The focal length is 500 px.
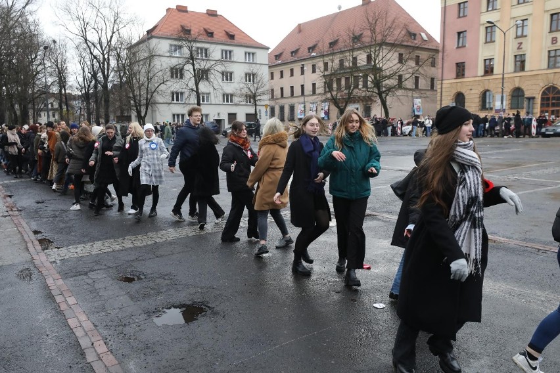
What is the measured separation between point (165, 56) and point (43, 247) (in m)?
64.6

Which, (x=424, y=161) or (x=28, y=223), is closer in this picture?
(x=424, y=161)

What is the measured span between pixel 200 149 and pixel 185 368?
494cm

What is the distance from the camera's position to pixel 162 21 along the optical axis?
72.2 meters

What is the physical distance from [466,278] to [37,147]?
49.6 feet

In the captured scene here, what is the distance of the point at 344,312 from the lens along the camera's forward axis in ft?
15.5

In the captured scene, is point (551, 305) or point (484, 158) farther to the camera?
point (484, 158)

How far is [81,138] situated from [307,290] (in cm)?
755

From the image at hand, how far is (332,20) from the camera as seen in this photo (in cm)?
7912

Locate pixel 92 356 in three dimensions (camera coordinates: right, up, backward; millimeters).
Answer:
(-1476, -1336, -3932)

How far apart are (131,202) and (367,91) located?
144 feet

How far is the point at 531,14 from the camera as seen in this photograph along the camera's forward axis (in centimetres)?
4766

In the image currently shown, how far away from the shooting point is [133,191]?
995 centimetres

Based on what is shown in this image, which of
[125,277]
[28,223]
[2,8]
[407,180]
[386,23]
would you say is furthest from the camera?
[386,23]

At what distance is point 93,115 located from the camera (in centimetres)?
6950

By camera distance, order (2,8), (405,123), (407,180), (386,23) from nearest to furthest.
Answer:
(407,180)
(2,8)
(405,123)
(386,23)

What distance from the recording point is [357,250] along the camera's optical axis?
209 inches

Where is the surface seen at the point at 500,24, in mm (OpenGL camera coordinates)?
(22183, 16298, -50281)

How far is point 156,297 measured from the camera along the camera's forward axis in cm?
525

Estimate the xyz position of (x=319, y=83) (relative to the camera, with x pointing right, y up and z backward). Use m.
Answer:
(6.10, 15.78, -76.69)

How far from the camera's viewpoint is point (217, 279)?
5805mm

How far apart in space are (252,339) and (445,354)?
1.56 metres

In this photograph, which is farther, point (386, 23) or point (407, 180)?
point (386, 23)
